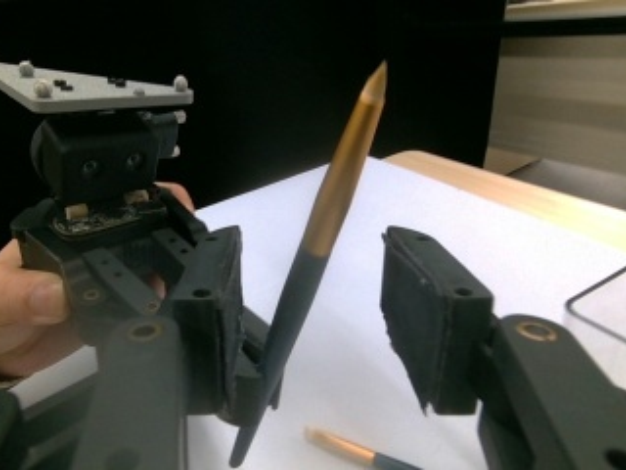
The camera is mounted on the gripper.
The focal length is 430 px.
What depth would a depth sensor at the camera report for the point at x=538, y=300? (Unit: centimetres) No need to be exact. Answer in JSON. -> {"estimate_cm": 32}
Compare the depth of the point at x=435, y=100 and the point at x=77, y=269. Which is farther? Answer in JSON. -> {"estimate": "point at x=435, y=100"}
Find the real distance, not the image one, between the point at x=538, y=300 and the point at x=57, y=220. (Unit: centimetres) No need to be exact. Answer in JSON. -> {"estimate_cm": 31}
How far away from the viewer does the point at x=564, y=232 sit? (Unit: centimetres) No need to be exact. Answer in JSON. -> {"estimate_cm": 39}
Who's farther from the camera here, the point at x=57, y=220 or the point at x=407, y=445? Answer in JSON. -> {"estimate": "point at x=407, y=445"}
